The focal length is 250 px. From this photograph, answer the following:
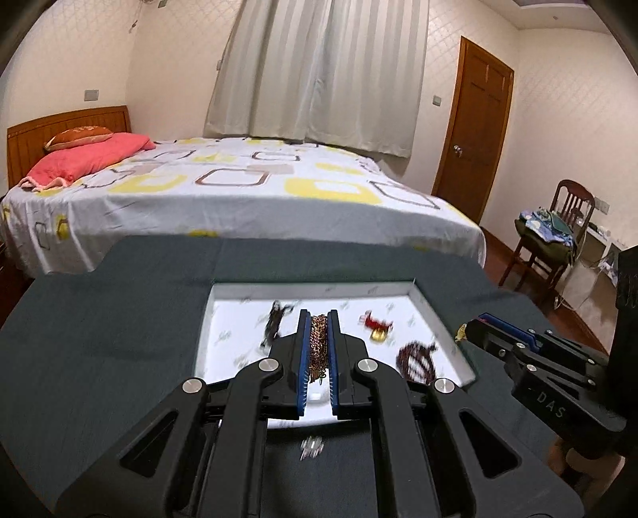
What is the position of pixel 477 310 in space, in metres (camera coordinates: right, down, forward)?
(0.306, 0.104, 0.398)

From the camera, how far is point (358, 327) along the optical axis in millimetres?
336

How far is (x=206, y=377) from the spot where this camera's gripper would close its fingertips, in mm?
188

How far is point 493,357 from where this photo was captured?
299 mm

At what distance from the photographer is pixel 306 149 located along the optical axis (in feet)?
4.930

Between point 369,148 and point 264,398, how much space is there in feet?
6.552

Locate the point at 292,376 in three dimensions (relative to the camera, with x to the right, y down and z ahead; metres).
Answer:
(-0.009, 0.040, 0.076)

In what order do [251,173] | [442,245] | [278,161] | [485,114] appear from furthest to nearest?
[485,114] > [278,161] > [251,173] > [442,245]

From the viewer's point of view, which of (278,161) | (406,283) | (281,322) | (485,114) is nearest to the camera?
(281,322)

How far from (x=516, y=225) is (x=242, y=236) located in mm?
1766

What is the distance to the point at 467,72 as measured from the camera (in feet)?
4.947

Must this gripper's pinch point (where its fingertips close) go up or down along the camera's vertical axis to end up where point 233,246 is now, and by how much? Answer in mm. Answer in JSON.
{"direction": "up", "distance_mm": 58}

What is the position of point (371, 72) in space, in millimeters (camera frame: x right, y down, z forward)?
(405, -1421, 1472)

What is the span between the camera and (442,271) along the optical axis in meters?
0.535

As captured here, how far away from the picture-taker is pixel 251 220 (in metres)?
0.562

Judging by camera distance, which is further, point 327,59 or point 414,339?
point 327,59

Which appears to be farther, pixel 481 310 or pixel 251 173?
pixel 251 173

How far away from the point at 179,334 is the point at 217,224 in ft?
1.104

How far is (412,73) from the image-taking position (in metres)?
1.494

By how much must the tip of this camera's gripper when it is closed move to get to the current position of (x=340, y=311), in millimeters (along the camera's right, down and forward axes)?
(32, 46, 229)

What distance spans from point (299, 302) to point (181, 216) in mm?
391

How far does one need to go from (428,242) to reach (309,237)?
335mm

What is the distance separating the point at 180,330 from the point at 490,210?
3026mm

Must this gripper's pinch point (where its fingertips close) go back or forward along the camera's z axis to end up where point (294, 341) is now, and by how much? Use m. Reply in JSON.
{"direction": "back", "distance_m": 0.035}

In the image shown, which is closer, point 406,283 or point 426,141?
point 406,283

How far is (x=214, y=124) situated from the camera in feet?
5.165

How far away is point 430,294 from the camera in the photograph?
0.438m
